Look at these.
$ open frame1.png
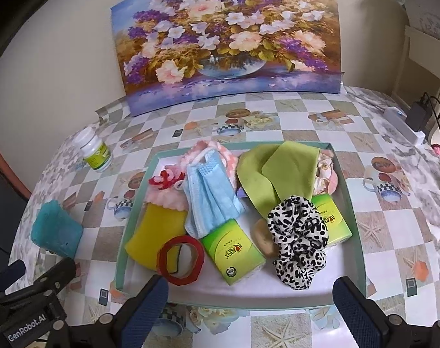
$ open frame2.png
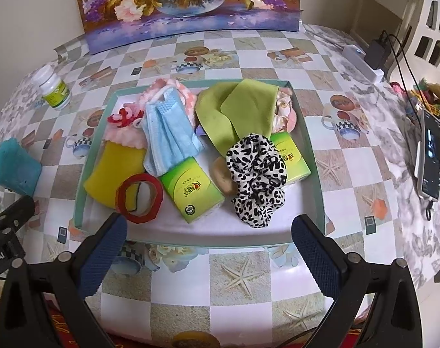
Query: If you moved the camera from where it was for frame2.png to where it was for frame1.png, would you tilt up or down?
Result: up
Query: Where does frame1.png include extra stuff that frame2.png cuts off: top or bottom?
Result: top
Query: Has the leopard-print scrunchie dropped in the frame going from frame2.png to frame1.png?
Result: yes
